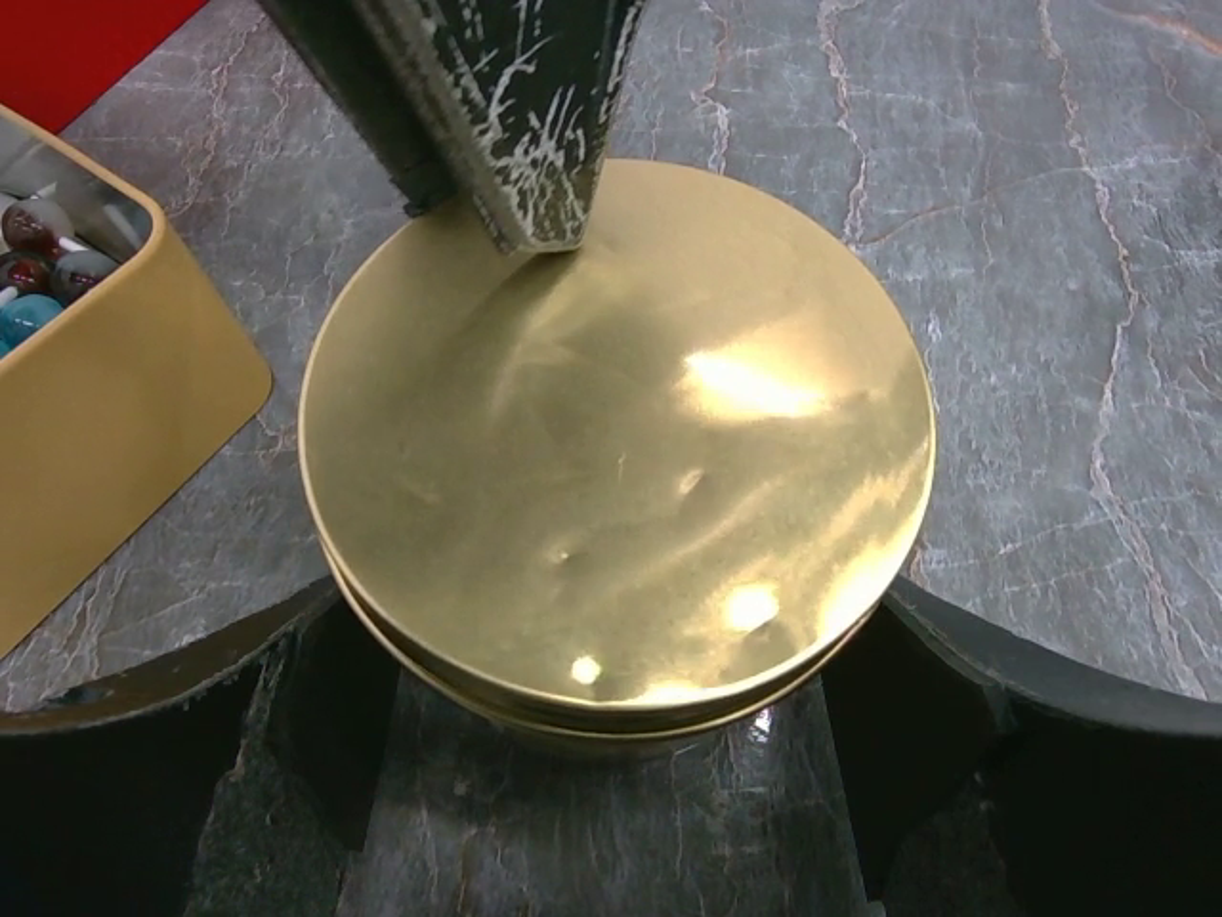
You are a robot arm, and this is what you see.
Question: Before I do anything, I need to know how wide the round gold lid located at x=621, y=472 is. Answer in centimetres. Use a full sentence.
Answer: Width-wise, the round gold lid located at x=621, y=472 comes in at 8cm.

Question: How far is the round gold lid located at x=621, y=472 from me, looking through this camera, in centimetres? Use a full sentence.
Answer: In camera coordinates, the round gold lid located at x=621, y=472 has a depth of 9cm.

